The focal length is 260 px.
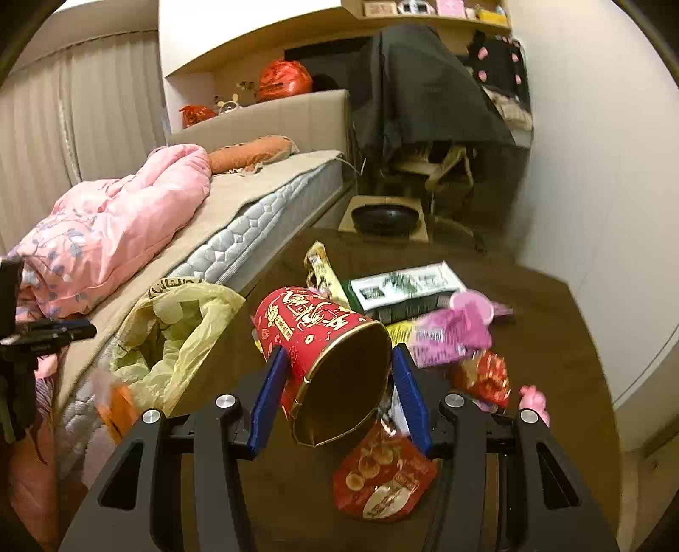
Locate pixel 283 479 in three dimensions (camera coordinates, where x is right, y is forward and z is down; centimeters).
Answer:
(-4.9, 17.7, 16.7)

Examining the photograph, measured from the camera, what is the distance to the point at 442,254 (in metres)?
0.398

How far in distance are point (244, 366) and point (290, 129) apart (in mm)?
1344

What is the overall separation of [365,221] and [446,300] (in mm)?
667

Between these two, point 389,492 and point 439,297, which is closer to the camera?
point 389,492

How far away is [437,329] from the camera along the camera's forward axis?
23.4 centimetres

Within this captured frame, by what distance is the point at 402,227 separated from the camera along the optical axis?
2.890ft

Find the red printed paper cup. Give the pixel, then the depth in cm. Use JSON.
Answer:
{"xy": [323, 353], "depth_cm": 10.3}

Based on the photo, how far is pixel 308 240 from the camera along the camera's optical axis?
0.457 metres

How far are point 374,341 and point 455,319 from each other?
13.0 cm

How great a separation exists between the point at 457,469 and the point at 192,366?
1.003 ft

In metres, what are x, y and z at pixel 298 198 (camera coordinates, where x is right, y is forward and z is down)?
(-0.136, 0.840, -0.288)

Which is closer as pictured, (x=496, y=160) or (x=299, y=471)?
(x=299, y=471)

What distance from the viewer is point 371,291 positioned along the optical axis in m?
0.313

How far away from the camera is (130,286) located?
0.413 meters

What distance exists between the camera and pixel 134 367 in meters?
0.294

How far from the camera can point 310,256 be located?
1.176 feet

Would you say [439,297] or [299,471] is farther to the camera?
[439,297]
